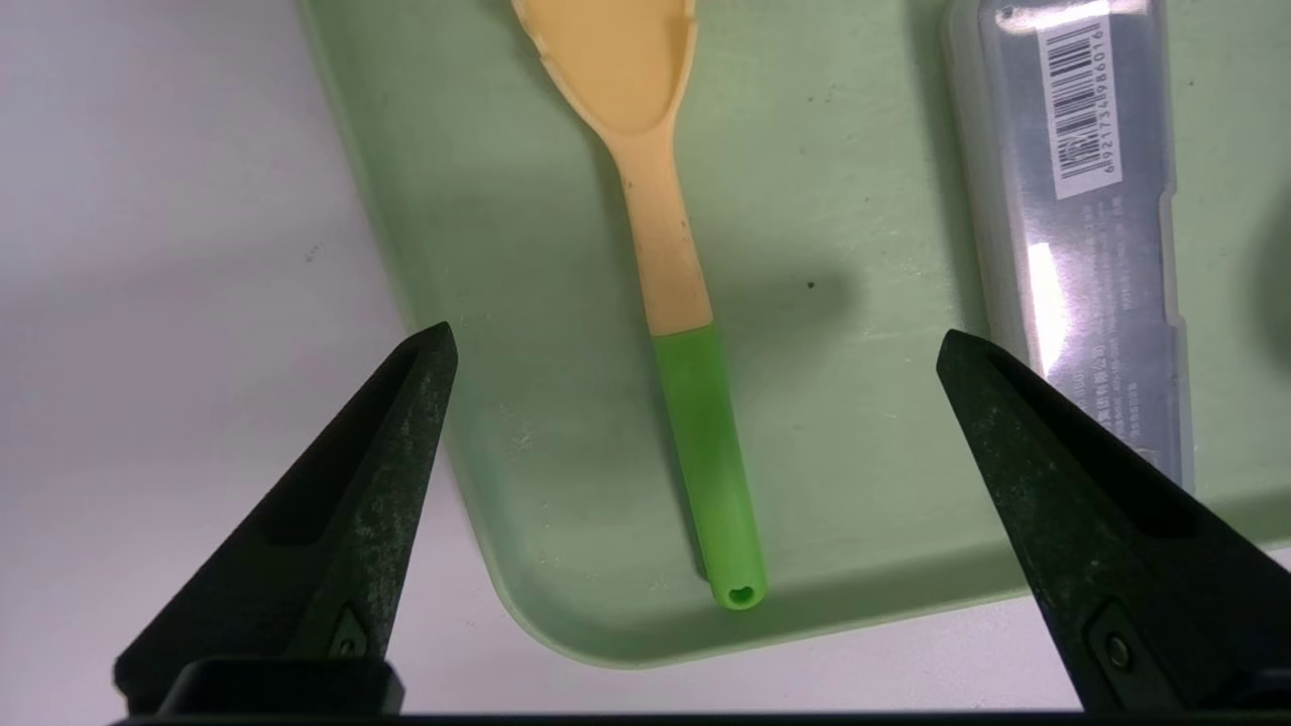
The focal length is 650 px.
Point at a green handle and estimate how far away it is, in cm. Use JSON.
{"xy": [688, 351], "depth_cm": 14.0}
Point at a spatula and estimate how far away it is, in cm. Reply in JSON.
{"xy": [616, 43], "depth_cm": 12.4}
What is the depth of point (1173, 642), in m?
0.07
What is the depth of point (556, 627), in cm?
17.4
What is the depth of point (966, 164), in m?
0.14
